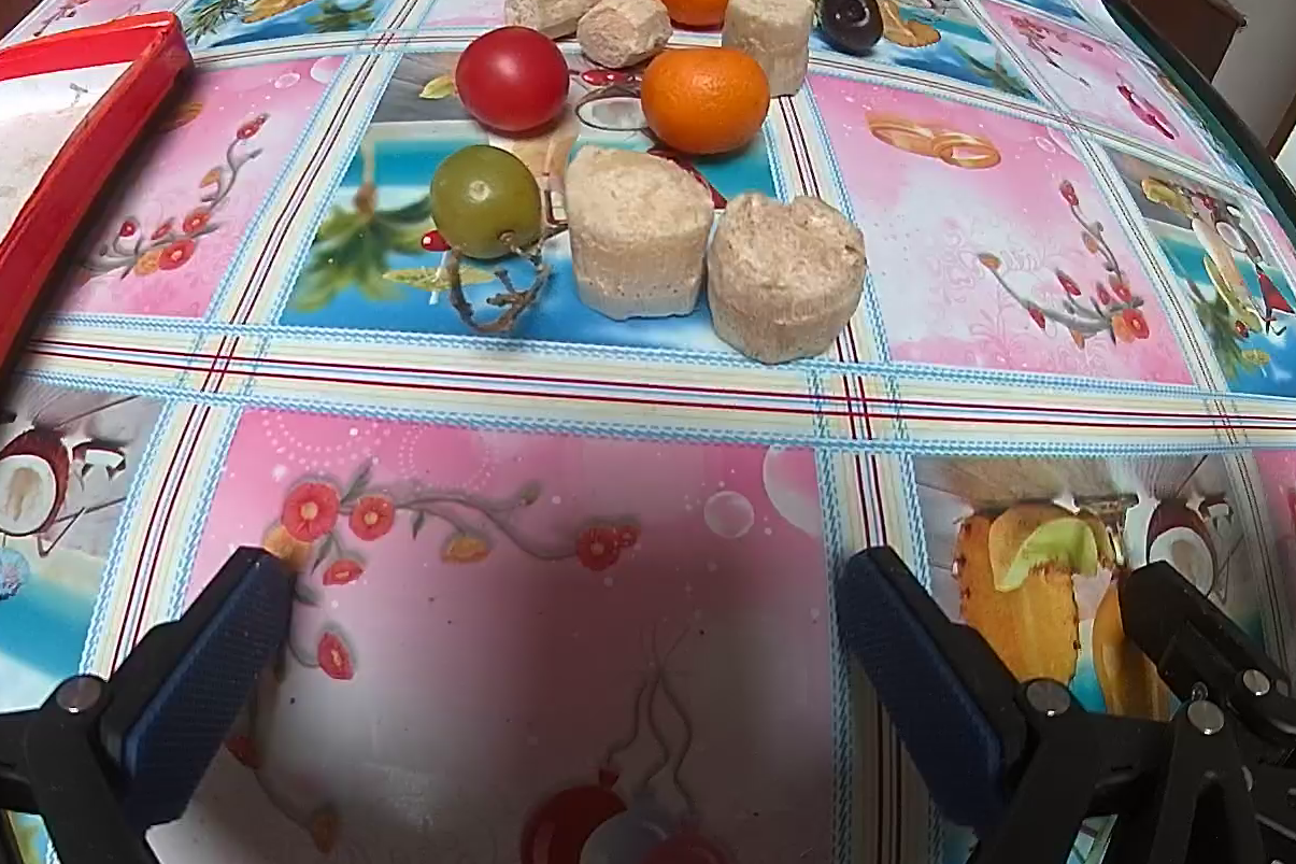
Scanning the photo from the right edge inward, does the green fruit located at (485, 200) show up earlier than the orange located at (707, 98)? No
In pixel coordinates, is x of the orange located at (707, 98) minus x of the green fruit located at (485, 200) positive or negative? Positive
